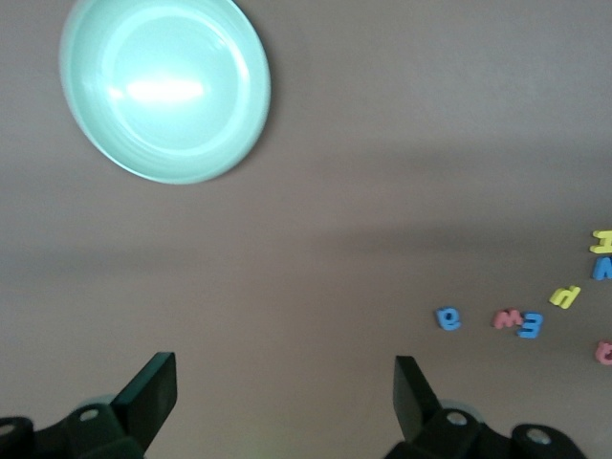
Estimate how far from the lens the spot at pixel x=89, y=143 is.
40.2 centimeters
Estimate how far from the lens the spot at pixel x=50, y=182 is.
41.2 centimeters
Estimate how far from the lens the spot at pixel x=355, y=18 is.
38.3 centimeters
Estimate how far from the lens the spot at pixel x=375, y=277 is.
46.9 centimeters
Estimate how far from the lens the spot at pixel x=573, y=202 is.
45.7 centimeters
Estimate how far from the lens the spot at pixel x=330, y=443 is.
54.0 centimeters
